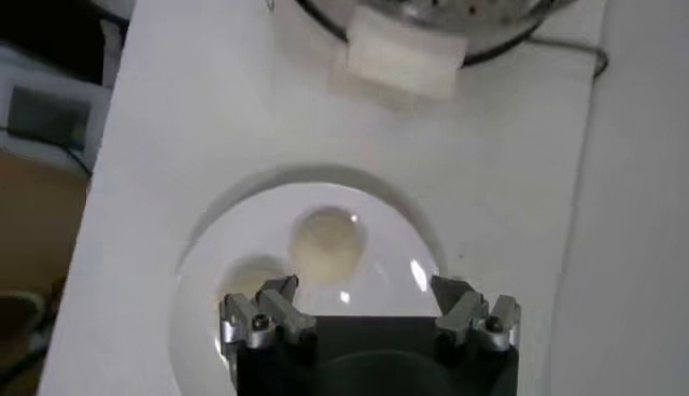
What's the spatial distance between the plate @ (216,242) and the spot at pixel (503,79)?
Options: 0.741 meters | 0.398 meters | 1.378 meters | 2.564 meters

0.398 meters

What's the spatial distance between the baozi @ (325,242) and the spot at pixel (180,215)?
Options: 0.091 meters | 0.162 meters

0.162 meters

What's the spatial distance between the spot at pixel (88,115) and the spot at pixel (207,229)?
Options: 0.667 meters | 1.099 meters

0.667 meters

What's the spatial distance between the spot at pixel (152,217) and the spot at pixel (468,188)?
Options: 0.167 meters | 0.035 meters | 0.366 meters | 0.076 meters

0.366 meters

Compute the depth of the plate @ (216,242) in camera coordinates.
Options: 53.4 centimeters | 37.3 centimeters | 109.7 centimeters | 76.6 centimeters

37.3 centimeters

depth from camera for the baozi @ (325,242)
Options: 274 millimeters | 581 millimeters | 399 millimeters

399 millimeters

